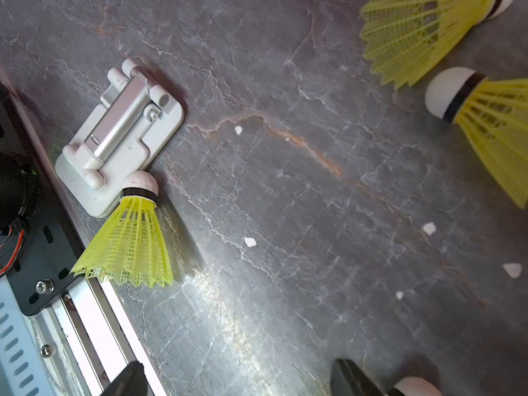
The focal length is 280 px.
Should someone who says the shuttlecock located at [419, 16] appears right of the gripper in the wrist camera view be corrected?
No.

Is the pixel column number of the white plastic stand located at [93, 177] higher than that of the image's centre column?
No.

